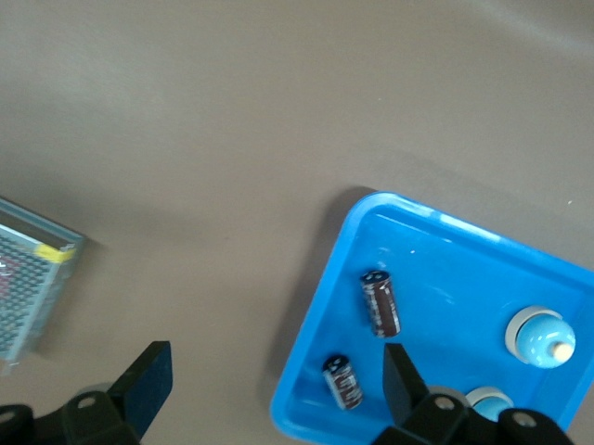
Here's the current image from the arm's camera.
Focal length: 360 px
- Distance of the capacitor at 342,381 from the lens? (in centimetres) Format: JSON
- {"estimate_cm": 35.6}
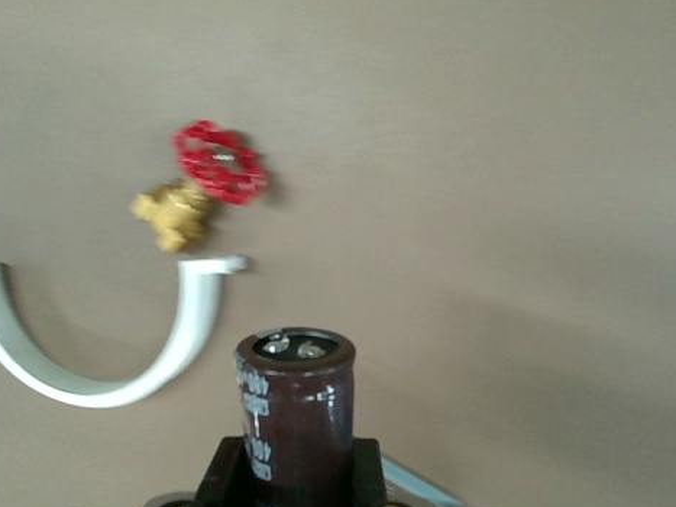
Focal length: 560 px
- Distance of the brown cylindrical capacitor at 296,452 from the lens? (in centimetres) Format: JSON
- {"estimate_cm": 12.8}
